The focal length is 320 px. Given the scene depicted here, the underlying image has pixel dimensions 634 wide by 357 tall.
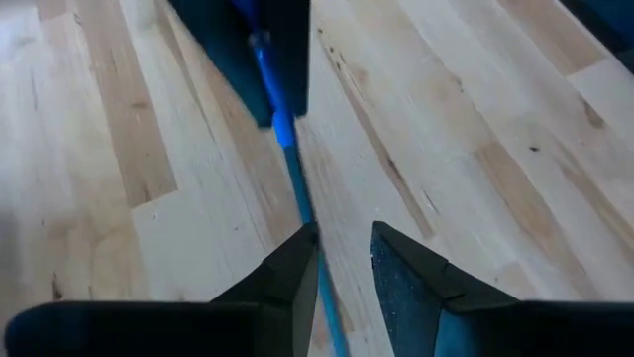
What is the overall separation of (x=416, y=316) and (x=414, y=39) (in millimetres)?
302

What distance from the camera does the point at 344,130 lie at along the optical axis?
11.13 inches

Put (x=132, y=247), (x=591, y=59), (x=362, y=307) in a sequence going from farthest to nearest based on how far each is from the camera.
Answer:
(x=591, y=59), (x=132, y=247), (x=362, y=307)

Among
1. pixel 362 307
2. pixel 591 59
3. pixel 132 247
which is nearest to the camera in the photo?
pixel 362 307

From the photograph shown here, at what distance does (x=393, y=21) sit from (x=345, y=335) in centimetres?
29.0

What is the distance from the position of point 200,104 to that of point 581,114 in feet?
1.111

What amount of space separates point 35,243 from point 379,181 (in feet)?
0.958

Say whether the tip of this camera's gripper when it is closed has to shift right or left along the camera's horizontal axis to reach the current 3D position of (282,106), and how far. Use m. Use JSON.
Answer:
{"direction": "left", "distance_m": 0.020}

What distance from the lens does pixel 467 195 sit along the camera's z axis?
0.257 meters

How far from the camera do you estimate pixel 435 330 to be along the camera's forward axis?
6.1 cm

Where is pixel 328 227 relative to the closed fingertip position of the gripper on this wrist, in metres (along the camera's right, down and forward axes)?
(-0.003, 0.018, 0.146)

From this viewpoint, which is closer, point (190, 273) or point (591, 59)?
point (190, 273)

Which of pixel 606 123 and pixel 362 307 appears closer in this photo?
pixel 362 307

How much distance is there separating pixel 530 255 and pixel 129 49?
414 millimetres

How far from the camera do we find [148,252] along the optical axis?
0.257 meters

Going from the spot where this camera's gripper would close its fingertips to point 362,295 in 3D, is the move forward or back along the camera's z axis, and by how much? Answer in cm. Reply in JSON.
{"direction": "forward", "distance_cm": 12.8}

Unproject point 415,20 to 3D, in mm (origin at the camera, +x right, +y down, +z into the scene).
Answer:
(96, -160, 318)

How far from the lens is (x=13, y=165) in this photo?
0.291 meters

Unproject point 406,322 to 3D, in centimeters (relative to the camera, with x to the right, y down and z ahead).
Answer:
(2.0, 3.3, 7.5)

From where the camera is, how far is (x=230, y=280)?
24.6cm

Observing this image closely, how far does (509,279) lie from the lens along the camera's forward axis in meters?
0.235

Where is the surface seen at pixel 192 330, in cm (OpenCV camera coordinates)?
(-1.4, 1.6, 3.5)

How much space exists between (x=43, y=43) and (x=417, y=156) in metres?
0.403

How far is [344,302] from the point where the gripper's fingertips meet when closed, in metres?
0.145

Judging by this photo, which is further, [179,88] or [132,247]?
[179,88]

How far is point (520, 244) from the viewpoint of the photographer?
242 millimetres

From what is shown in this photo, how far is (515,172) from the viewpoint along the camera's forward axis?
26.1cm
